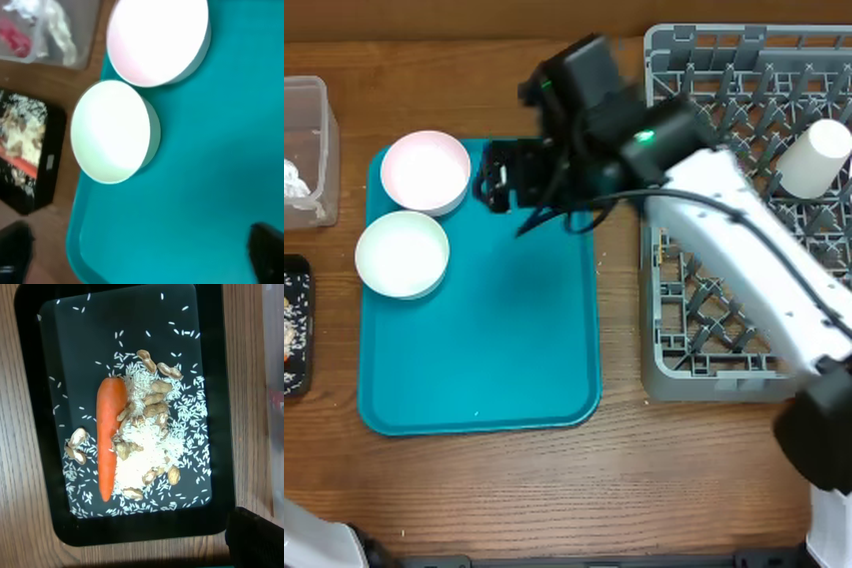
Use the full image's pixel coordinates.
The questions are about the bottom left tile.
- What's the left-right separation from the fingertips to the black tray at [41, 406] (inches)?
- Roughly 2.8 inches to the left for the black tray at [41, 406].
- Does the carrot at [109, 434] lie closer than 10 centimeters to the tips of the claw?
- nope
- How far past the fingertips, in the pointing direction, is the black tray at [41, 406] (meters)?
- Something like 0.193 meters.
